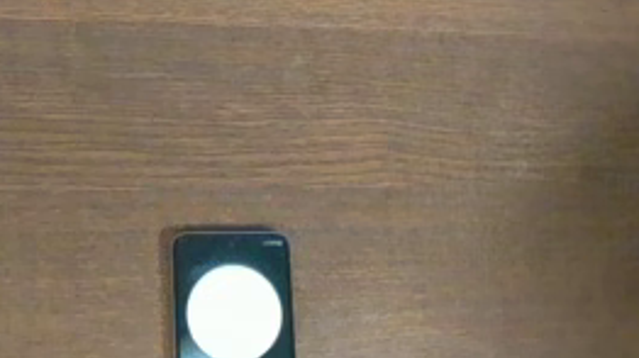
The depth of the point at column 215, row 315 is 45.1 centimetres.
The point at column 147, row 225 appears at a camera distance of 45.8 centimetres.
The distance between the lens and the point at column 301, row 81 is 51.6 centimetres.
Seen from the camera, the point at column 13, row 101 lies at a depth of 44.9 centimetres.
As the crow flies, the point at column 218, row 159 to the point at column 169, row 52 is 7.4 centimetres.
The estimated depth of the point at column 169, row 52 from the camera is 48.9 centimetres.
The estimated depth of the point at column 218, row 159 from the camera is 48.3 centimetres.
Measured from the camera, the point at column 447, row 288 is 51.4 centimetres away.
